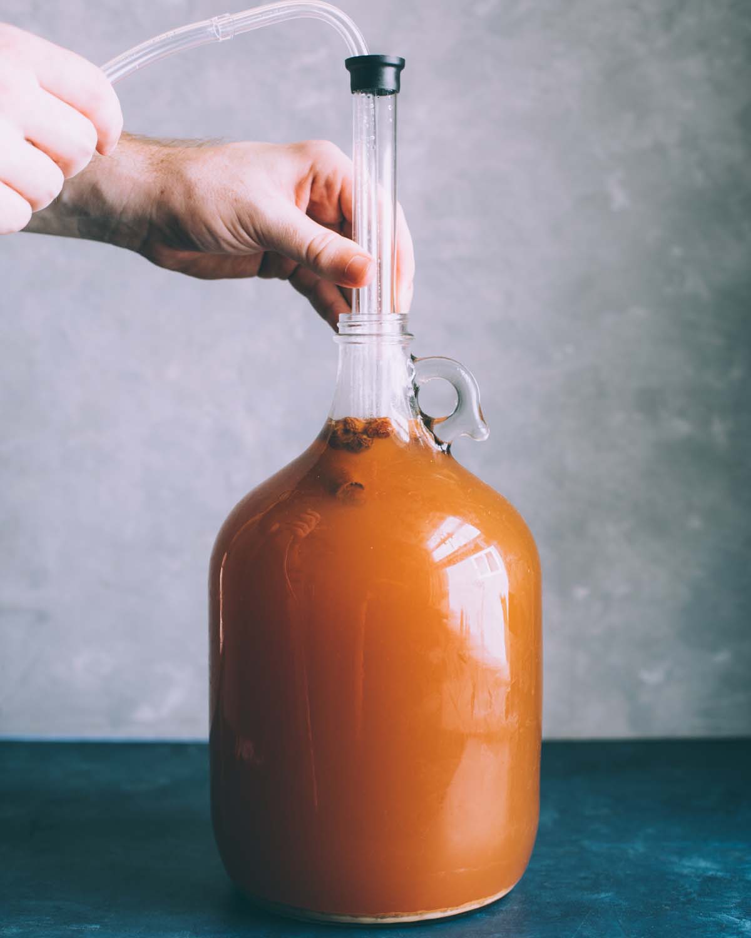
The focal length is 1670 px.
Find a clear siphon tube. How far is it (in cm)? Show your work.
Pixel: (375, 196)
Endpoints: (371, 93), (378, 314)
Size in pixels = sqrt((378 - 371)**2 + (314 - 93)**2) = 221 px
Physical size ~ 11.4 cm
Distance = focal length * physical size / size in pixels = 1670 * 11.4 / 221 = 86.1 cm
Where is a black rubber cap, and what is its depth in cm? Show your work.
Pixel: (375, 73)
Endpoints: (347, 69), (400, 74)
Size in pixels = sqrt((400 - 347)**2 + (74 - 69)**2) = 53 px
Physical size ~ 2.7 cm
Distance = focal length * physical size / size in pixels = 1670 * 2.7 / 53 = 85.1 cm
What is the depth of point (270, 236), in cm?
92.1
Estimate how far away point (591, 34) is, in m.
1.183
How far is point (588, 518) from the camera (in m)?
1.222
